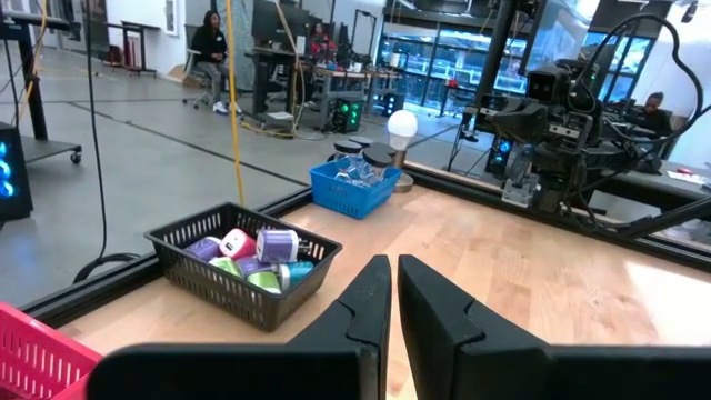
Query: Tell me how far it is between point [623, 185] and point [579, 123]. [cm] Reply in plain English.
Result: Estimated: 53.7 centimetres.
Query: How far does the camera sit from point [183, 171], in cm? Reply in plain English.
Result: Roughly 267.8 centimetres from the viewpoint.
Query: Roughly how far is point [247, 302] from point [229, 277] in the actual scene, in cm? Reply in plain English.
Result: The distance is about 2.7 centimetres.
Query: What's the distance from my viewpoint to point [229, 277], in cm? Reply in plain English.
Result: 29.7 centimetres from the camera.
